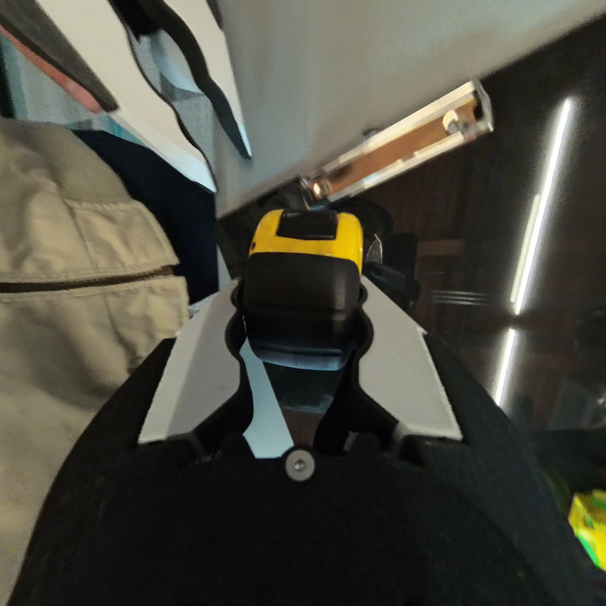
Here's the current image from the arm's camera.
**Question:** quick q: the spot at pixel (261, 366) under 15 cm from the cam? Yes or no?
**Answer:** No

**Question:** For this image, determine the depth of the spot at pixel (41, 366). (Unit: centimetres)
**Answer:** 17 cm

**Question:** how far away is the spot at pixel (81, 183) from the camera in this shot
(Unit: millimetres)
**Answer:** 205 mm

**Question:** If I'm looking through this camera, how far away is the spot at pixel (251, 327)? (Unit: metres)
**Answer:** 0.11 m

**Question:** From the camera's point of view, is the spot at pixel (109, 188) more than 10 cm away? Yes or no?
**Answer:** Yes

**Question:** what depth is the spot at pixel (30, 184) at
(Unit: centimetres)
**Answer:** 17 cm

